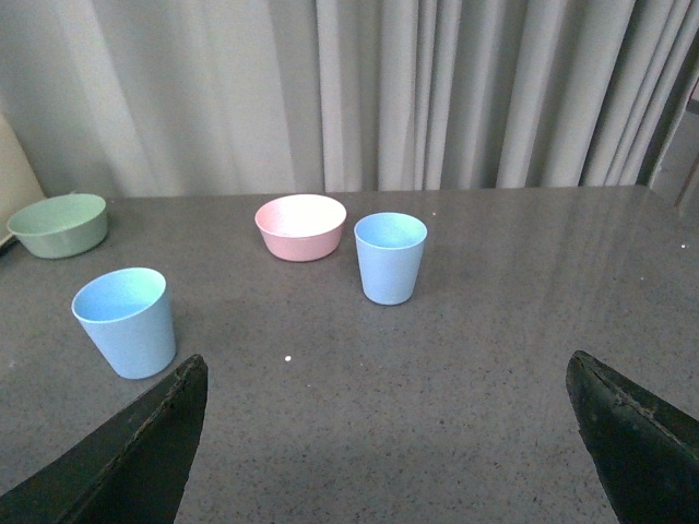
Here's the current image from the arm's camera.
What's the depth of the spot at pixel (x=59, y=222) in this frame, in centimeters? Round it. It's roughly 64 centimeters from the lens.
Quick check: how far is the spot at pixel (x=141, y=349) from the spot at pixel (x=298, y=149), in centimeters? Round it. It comes to 43 centimeters.
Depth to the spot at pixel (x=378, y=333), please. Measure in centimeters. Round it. 45 centimeters or so.
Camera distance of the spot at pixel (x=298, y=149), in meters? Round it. That's 0.71 meters.
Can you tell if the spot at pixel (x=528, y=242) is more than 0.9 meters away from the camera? no
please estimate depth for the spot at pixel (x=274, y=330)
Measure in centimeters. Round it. 46 centimeters, roughly.
